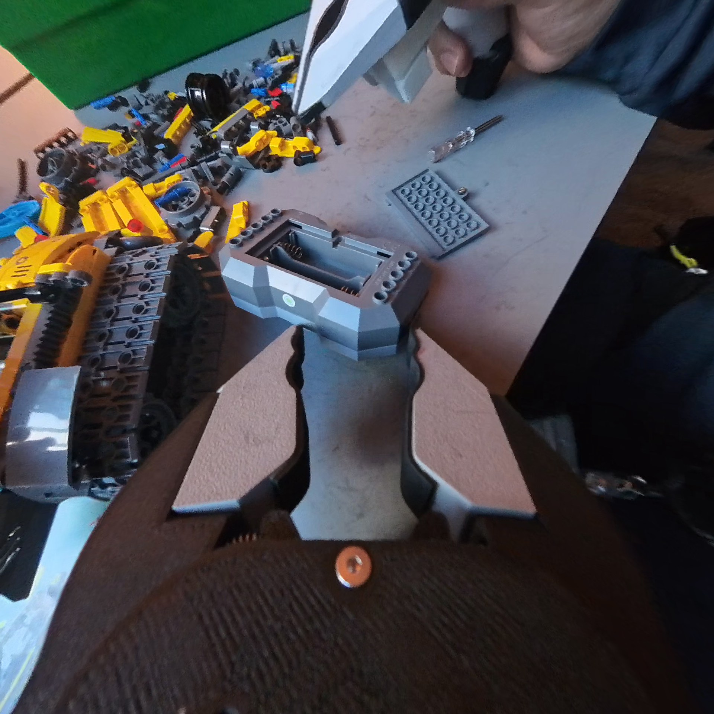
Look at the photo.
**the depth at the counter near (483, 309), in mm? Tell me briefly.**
Looking through the camera, the counter near (483, 309) is about 165 millimetres away.

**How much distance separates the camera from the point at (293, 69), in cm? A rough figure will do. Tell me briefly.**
In this image, the depth of the point at (293, 69) is roughly 26 centimetres.

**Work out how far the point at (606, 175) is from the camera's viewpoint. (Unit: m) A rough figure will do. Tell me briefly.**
The camera sees the point at (606, 175) at a depth of 0.18 metres.

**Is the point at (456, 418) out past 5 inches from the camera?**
no

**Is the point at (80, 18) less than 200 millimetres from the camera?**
no

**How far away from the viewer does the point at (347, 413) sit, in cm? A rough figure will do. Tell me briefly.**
The range from the camera to the point at (347, 413) is 16 centimetres.

